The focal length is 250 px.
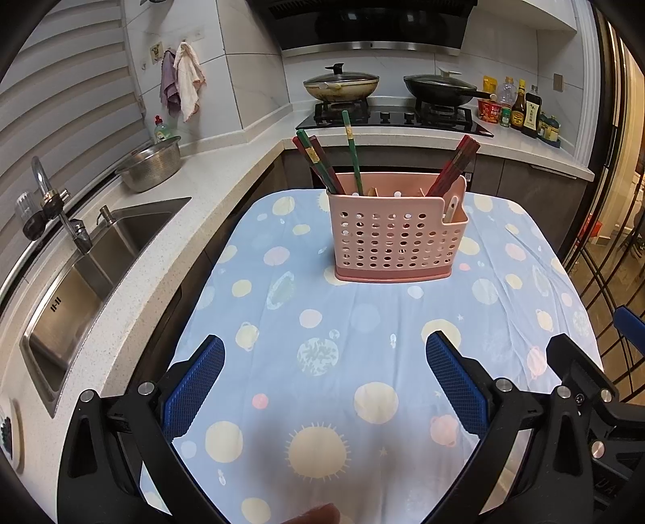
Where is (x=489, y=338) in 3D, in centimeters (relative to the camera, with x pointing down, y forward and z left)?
(10.1, 26.3, -22.0)

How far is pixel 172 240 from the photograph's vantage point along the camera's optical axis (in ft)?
1.310

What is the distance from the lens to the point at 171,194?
568 mm

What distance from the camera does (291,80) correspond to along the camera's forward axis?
1.057 m

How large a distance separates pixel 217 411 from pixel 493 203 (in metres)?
0.635

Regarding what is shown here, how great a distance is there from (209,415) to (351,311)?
230 mm

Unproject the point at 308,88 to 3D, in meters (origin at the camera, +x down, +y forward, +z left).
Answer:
(-0.696, 0.819, 0.059)

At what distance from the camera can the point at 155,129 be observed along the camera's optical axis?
0.715m

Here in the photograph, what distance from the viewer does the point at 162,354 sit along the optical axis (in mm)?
314

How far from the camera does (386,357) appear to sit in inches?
10.76

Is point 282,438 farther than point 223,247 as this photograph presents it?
No

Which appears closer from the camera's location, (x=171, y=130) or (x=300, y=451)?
(x=300, y=451)

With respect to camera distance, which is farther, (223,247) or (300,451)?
(223,247)

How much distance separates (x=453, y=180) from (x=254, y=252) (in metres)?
0.339

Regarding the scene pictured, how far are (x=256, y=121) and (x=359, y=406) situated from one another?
3.199ft

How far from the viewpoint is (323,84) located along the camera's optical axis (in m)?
0.758

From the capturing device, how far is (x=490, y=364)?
238 mm

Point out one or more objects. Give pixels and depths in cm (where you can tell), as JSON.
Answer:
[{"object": "pale spoon handle", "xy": [451, 210], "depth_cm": 31.5}, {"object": "steel bowl", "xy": [150, 167], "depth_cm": 61.2}, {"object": "pink perforated utensil holder", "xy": [397, 238], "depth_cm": 29.8}, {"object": "sink", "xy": [81, 274]}]
